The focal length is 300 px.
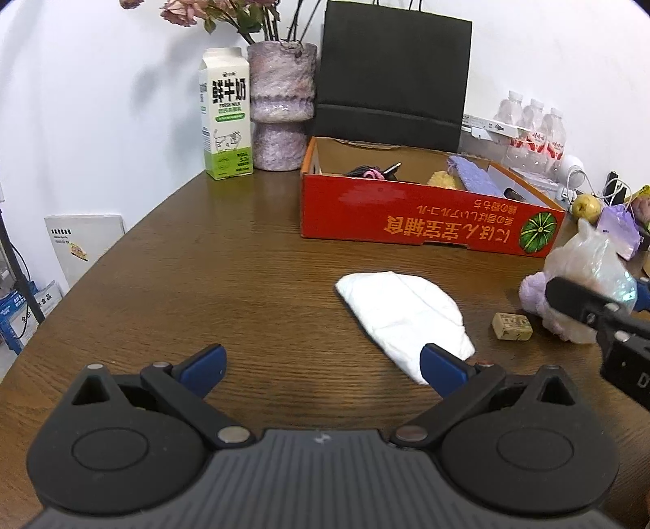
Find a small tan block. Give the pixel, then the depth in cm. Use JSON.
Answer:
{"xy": [512, 326], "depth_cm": 20.3}

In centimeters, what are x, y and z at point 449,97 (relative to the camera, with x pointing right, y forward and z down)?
(21.3, 41.9, -29.3)

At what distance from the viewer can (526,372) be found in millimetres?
179

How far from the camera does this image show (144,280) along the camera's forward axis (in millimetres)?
248

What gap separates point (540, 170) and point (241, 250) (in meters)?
0.64

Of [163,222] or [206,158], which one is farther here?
[206,158]

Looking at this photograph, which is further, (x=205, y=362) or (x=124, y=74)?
(x=124, y=74)

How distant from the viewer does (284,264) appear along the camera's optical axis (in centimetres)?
28.0

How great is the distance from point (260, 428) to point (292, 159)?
47.0 centimetres

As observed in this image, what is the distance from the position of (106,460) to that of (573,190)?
2.755ft

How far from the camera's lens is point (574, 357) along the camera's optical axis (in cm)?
18.6

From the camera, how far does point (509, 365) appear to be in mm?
186

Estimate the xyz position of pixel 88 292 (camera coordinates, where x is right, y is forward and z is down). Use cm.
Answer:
(-22.5, 22.7, 2.0)

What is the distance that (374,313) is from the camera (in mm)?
212

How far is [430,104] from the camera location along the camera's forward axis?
1.425 feet

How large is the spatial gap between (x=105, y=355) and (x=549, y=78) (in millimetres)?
879

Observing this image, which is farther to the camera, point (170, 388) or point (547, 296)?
point (547, 296)

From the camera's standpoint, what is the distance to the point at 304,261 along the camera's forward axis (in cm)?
28.5
